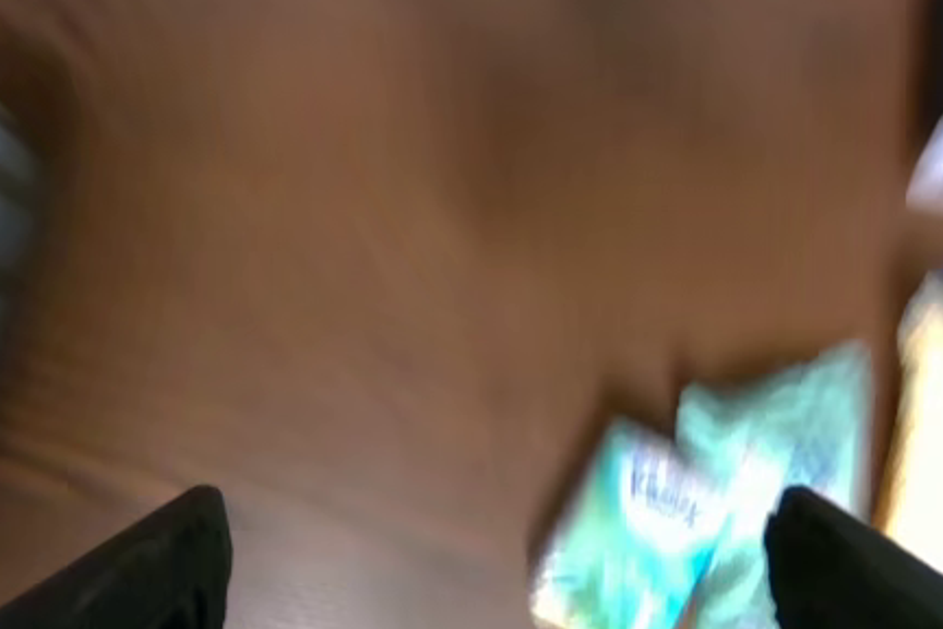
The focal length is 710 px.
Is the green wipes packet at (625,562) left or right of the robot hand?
Right.

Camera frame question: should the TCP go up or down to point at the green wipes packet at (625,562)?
Down.

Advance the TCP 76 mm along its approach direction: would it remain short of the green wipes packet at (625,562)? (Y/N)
Y.

